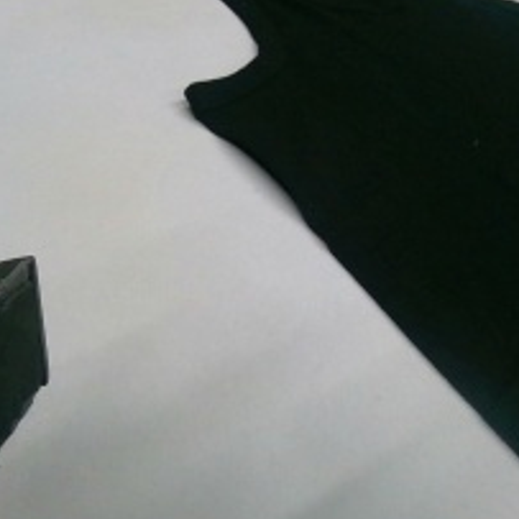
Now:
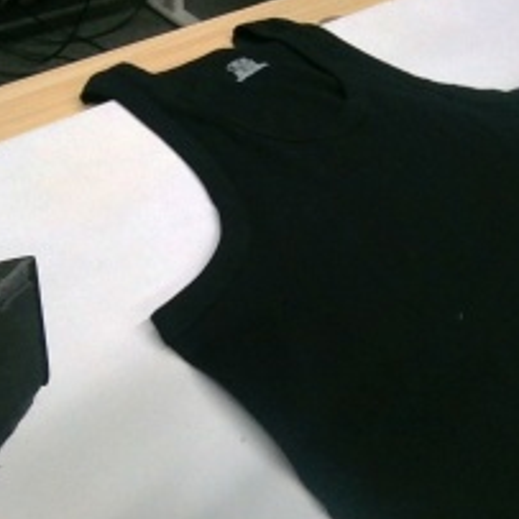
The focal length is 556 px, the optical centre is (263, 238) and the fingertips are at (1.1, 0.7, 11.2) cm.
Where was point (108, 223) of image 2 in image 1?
[155, 35]
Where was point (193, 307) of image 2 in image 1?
[225, 92]
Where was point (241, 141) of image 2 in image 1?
[286, 2]
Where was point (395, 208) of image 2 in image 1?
[424, 66]
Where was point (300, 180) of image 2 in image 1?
[337, 33]
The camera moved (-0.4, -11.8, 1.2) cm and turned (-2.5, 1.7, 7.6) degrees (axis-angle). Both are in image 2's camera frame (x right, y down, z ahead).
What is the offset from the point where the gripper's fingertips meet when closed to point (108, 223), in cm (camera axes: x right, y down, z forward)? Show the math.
Match in image 1: (155, 35)
Lens distortion: small
Without the rotation = (155, 35) rotated by (2.5, -1.7, -7.6) degrees = (108, 23)
Shift in y = 23 − 223 = -200 px
Pixels from centre = 23 − 238 = -215 px
Depth = (focal length × move down − pixels from centre × move ahead) / shift = (556 × (-11.8) − (-215) × 1.2) / (-200) = (-6560.8 − (-258)) / (-200) = -6302.8 / (-200) = 31.5 cm
Right of the camera = (x − centre x) × depth / focal length = (108 − 263) × 31.5 / 556 = -8.8 cm
Down from the camera = (y − centre y) × depth / focal length = (223 − 238) × 31.5 / 556 = -0.8 cm
Offset = (right, down, depth) − fingertips = (-8.8, -0.8, 31.5) − (1.1, 0.7, 11.2) = (-9.9, -1.5, 20.3) cm
Between the fingers? no
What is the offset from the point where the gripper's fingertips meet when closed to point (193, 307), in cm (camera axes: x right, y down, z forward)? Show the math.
Match in image 1: (225, 92)
Lens distortion: small
Without the rotation = (225, 92) rotated by (2.5, -1.7, -7.6) degrees = (187, 73)
Shift in y = 73 − 307 = -234 px
Pixels from centre = 73 − 238 = -165 px
Depth = (focal length × move down − pixels from centre × move ahead) / shift = (556 × (-11.8) − (-165) × 1.2) / (-234) = (-6560.8 − (-198)) / (-234) = -6362.8 / (-234) = 27.2 cm
Right of the camera = (x − centre x) × depth / focal length = (193 − 263) × 27.2 / 556 = -3.4 cm
Down from the camera = (y − centre y) × depth / focal length = (307 − 238) × 27.2 / 556 = 3.4 cm
Offset = (right, down, depth) − fingertips = (-3.4, 3.4, 27.2) − (1.1, 0.7, 11.2) = (-4.5, 2.7, 16.0) cm
Between the fingers? no
